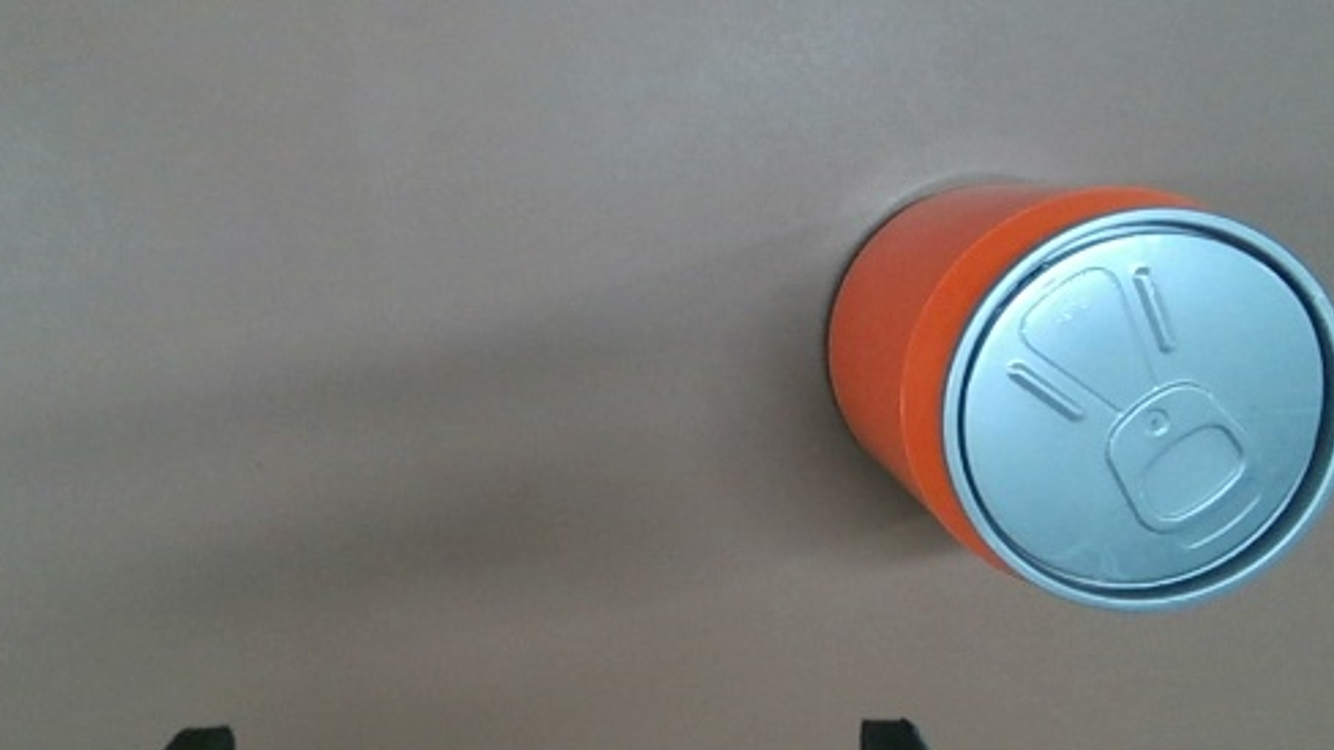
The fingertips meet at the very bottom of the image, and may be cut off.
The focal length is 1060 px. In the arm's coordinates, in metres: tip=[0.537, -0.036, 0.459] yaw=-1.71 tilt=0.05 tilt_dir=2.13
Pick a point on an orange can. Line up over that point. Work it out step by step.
Orange can: pixel (1100, 375)
Where the gripper would land: (623, 338)
Offset right in the image ≈ 0.194 m
Offset up in the image ≈ 0.011 m (as if seen from straight overhead; perspective puts the point's pixel below the landing spot)
Image right, in the arm's axes = (cos(yaw), sin(yaw)) = (cos(-1.71), sin(-1.71)) = (-0.139, -0.990)
Image up, in the arm's axes = (-sin(yaw), cos(yaw)) = (0.990, -0.139)
Move = offset right × image right + offset up × image up = 0.194 × (-0.139, -0.990) + 0.011 × (0.990, -0.139) = (-0.016, -0.194) m
New position = tip + move = (0.537, -0.036) + (-0.016, -0.194) = (0.521, -0.230) m
Distance to move = √((-0.016)² + (-0.194)²) = 0.195 m
Already lined up (within 0.02 m)? 0.195 ≥ 0.02, so no
